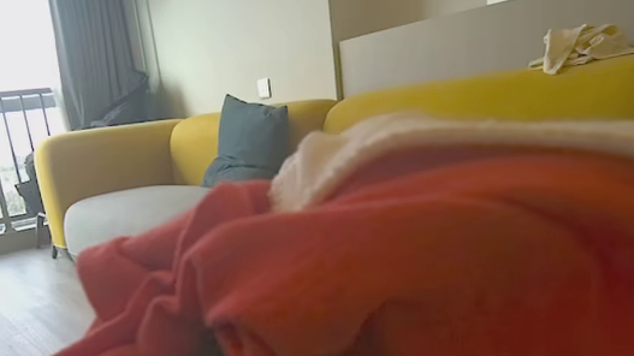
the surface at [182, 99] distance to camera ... 323 centimeters
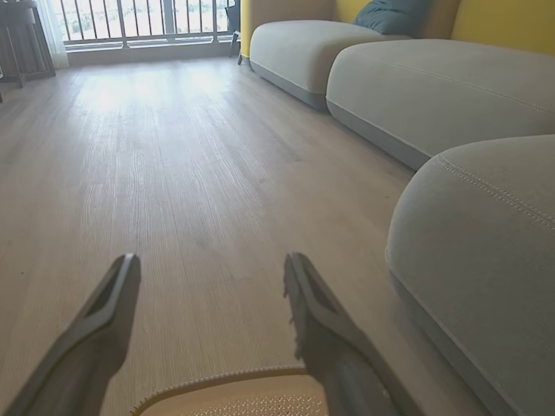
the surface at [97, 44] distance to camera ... 297 centimeters
